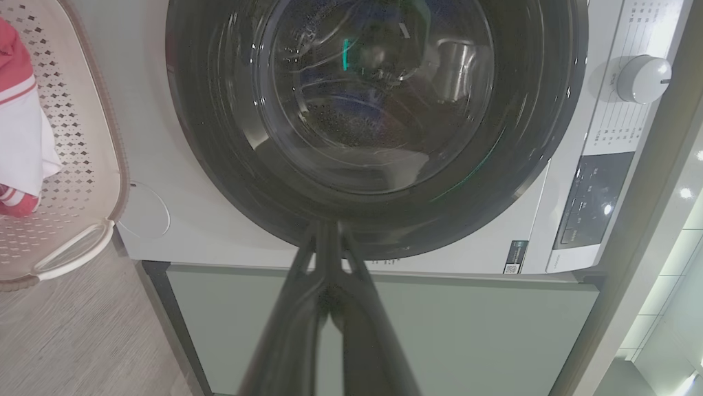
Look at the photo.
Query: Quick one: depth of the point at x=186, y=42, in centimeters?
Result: Maybe 41.2 cm.
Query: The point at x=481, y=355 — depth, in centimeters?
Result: That's 68.8 cm.
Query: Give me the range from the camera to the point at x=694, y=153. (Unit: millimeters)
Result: About 460 mm from the camera.
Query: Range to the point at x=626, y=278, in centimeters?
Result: Roughly 56.5 cm from the viewpoint.
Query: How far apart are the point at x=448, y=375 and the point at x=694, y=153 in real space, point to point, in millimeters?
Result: Close to 586 mm.
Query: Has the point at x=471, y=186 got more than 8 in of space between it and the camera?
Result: Yes.
